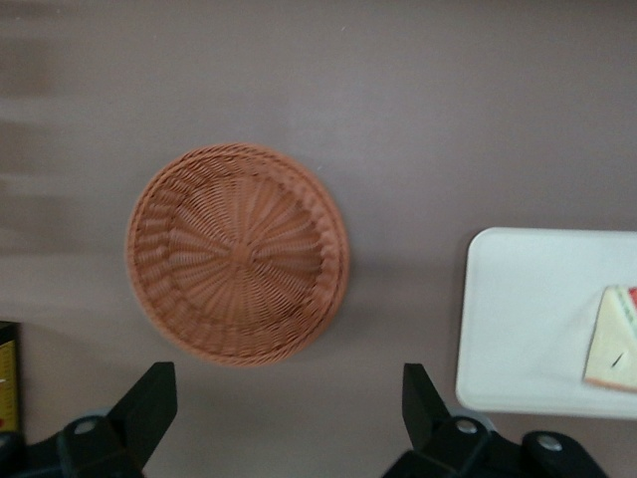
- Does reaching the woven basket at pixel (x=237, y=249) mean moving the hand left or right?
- Left.
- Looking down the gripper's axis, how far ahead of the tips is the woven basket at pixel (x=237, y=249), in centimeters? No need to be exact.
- 38 cm along the approach axis.
